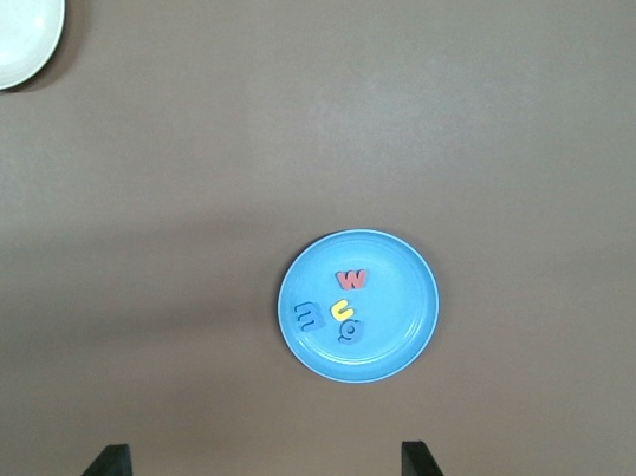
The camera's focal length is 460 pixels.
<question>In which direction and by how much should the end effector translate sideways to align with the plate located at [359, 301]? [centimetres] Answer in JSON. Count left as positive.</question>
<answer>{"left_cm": -9.3}</answer>
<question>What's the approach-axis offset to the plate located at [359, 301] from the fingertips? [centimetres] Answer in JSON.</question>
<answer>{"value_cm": 41.7}</answer>
